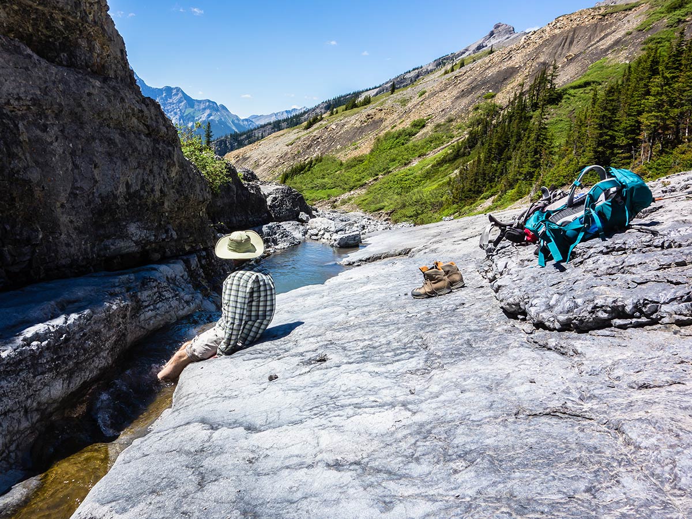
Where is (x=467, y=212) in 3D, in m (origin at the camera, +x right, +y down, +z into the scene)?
(11.28, -4.35, 33.72)

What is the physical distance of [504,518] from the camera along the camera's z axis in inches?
91.7

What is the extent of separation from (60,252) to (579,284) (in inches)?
367

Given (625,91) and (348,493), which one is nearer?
(348,493)

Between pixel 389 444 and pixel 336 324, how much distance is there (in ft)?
12.3

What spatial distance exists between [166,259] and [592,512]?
10.7 meters

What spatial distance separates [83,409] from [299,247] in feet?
71.3

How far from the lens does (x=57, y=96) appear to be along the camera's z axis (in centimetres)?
740

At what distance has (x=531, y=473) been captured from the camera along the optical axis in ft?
8.59

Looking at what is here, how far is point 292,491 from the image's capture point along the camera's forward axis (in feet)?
9.83

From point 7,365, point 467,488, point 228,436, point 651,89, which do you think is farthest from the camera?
point 651,89

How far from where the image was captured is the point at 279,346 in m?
6.38

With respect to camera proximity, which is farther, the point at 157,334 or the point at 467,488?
the point at 157,334

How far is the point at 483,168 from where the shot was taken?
42.1 m

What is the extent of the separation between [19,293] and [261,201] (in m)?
27.7

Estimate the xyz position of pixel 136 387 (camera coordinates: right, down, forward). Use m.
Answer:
(-3.94, 2.41, 6.88)

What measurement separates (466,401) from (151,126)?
10.3m

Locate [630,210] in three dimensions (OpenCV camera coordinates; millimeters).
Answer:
(4482, -769, 5754)

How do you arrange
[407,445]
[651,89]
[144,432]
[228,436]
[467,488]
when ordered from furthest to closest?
[651,89] → [144,432] → [228,436] → [407,445] → [467,488]

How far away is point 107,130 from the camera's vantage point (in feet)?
28.0

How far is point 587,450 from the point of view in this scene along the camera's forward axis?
271 centimetres

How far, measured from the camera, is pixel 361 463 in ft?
10.3

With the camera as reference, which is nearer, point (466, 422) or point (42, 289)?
point (466, 422)
